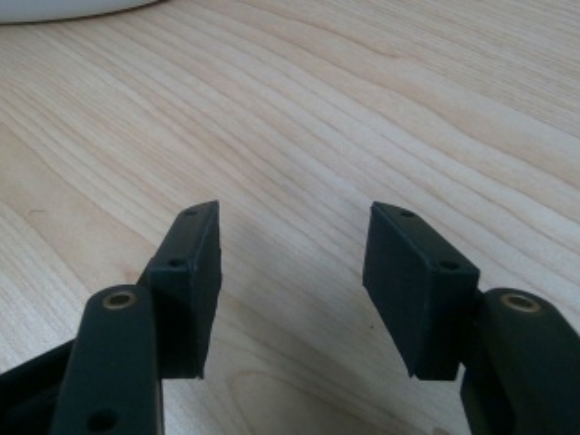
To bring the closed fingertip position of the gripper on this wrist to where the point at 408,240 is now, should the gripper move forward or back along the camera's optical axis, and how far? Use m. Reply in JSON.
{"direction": "back", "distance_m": 0.032}

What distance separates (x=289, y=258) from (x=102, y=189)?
0.072 metres

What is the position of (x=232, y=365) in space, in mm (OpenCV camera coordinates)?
(-16, 42, 110)

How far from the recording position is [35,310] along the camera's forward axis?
0.117 metres

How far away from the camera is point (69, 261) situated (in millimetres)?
124

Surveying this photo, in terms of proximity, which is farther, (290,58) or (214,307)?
(290,58)

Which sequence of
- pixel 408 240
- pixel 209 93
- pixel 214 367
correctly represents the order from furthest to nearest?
pixel 209 93 > pixel 214 367 > pixel 408 240

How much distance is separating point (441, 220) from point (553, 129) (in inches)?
2.15

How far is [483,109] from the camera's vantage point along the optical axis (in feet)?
0.483

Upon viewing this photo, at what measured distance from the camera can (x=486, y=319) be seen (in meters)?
0.068

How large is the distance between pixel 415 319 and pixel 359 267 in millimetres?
45

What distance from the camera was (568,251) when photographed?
0.404ft

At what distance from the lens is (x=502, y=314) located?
0.067 metres

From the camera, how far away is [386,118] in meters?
0.146

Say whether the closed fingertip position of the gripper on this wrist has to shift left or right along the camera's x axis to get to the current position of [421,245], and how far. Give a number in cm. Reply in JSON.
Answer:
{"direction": "right", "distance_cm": 2.7}

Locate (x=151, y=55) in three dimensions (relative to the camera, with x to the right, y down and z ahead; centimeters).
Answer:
(-6.0, -7.0, 16.5)

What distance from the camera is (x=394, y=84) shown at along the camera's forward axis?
0.154 meters

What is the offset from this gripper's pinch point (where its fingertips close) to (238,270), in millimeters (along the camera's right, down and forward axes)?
(-15, 10, 9)

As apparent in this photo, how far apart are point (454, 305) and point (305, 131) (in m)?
0.089

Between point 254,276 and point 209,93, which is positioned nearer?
point 254,276

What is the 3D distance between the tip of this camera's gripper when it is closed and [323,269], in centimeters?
1.7

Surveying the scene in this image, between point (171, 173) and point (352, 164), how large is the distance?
0.210 ft

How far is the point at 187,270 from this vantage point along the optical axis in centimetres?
6.8

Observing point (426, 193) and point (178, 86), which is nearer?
point (426, 193)

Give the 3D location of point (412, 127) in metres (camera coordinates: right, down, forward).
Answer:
(0.043, -0.032, 0.144)

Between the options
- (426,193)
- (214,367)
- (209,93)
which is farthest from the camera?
(209,93)
